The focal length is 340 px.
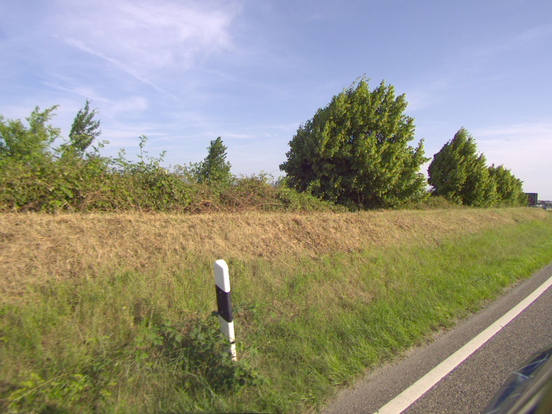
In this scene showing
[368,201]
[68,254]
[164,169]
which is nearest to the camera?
[68,254]

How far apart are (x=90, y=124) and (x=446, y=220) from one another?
23035 millimetres

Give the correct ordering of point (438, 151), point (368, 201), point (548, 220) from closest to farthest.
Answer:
point (368, 201), point (548, 220), point (438, 151)

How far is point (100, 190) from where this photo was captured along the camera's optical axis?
19.2ft

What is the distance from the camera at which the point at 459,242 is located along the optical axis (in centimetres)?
926

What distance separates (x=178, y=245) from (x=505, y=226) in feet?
45.0

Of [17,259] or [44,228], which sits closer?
[17,259]

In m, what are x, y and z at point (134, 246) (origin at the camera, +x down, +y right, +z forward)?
(0.44, -1.63, 3.84)

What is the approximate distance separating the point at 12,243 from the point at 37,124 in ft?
48.9

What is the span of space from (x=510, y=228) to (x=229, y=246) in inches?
540

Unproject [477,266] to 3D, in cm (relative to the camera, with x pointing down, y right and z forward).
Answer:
(123, 435, 782)

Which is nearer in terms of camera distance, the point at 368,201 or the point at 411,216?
the point at 411,216

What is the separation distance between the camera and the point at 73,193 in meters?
5.59

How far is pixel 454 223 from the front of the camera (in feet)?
36.4

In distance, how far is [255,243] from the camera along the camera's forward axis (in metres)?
5.01

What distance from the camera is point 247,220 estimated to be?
550 cm

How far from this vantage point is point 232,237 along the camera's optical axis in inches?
191

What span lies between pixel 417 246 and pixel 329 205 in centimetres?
427

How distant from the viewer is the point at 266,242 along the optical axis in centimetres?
518

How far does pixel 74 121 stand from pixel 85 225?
23.7 metres

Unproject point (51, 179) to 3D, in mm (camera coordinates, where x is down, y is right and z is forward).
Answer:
(-440, -3756, 5451)

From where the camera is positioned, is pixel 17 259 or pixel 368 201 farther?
pixel 368 201

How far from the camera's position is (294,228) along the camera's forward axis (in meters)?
5.94
